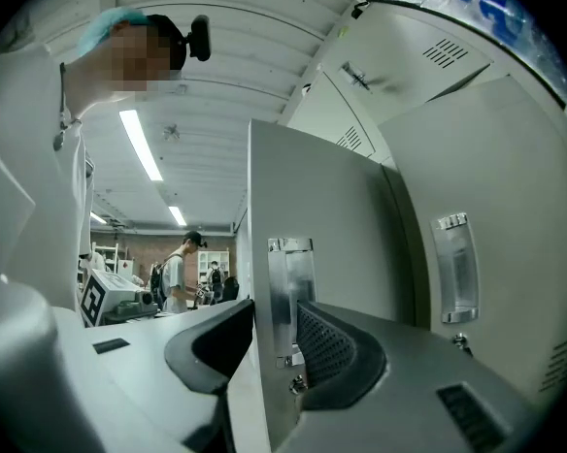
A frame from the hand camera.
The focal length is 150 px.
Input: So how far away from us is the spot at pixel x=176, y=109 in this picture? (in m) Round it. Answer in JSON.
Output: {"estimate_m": 1.1}
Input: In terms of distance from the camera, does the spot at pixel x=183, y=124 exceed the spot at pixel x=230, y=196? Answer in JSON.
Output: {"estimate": false}
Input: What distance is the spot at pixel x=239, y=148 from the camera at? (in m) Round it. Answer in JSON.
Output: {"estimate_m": 2.0}
